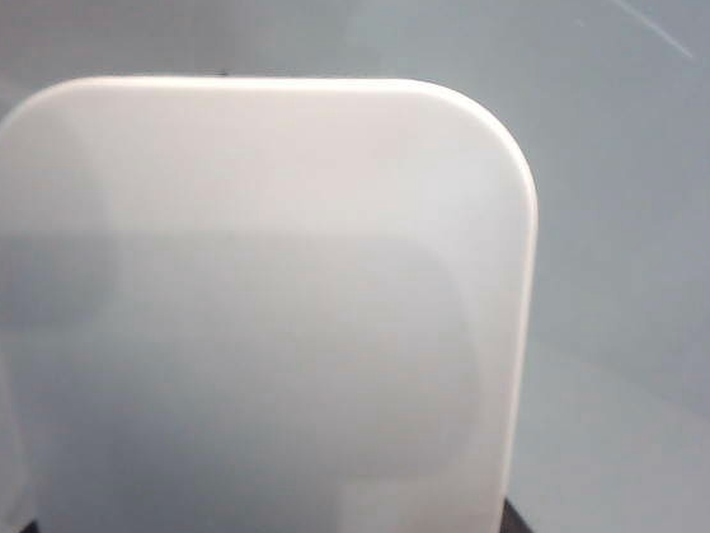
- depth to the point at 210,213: 0.066 m.
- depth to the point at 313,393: 0.072 m.
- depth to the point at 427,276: 0.070 m.
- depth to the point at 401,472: 0.075 m.
